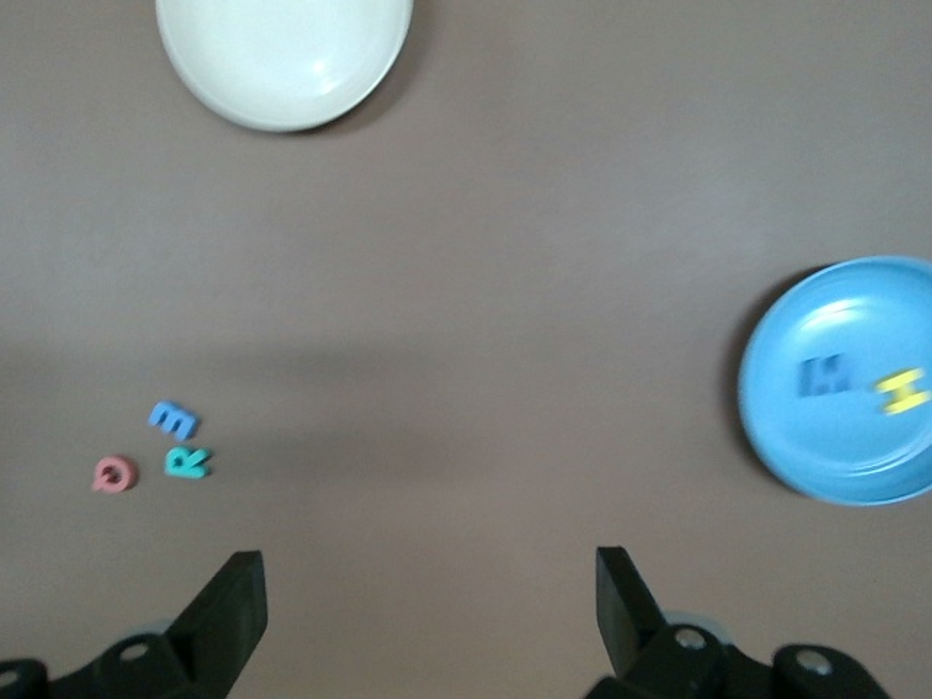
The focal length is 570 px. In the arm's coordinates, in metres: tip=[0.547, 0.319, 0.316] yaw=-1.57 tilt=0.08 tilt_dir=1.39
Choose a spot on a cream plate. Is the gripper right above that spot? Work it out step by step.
Cream plate: at (284, 53)
Going straight down, the gripper lands at: (483, 384)
Offset right in the picture ≈ -0.158 m
Offset up in the picture ≈ 0.273 m
Picture right, in the arm's axes = (cos(yaw), sin(yaw)) = (cos(-1.57), sin(-1.57)) = (0.001, -1.000)
Picture up, in the arm's axes = (-sin(yaw), cos(yaw)) = (1.000, 0.001)
Move = offset right × picture right + offset up × picture up = -0.158 × (0.001, -1.000) + 0.273 × (1.000, 0.001) = (0.273, 0.158) m
New position = tip + move = (0.547, 0.319) + (0.273, 0.158) = (0.820, 0.477) m
Length of the move = √(0.273² + 0.158²) = 0.315 m
Lined up (within 0.02 m)? 0.315 ≥ 0.02, so no
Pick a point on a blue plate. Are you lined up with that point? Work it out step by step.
Blue plate: at (816, 452)
Going straight down, the gripper lands at: (483, 384)
Offset right in the picture ≈ 0.275 m
Offset up in the picture ≈ -0.056 m
Picture right, in the arm's axes = (cos(yaw), sin(yaw)) = (cos(-1.57), sin(-1.57)) = (0.001, -1.000)
Picture up, in the arm's axes = (-sin(yaw), cos(yaw)) = (1.000, 0.001)
Move = offset right × picture right + offset up × picture up = 0.275 × (0.001, -1.000) + (-0.056) × (1.000, 0.001) = (-0.056, -0.275) m
New position = tip + move = (0.547, 0.319) + (-0.056, -0.275) = (0.491, 0.044) m
Length of the move = √((-0.056)² + (-0.275)²) = 0.281 m
Lined up (within 0.02 m)? 0.281 ≥ 0.02, so no
